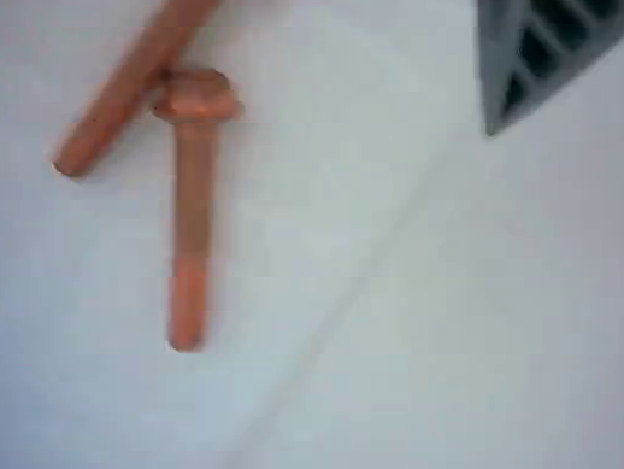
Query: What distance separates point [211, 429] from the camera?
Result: 25.7 cm
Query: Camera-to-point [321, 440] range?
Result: 25.9 cm
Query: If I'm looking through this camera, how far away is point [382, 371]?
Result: 26.9 cm
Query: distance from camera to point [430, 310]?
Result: 27.8 cm
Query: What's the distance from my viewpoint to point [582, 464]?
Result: 25.2 cm
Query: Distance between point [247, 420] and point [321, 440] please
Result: 3.6 cm
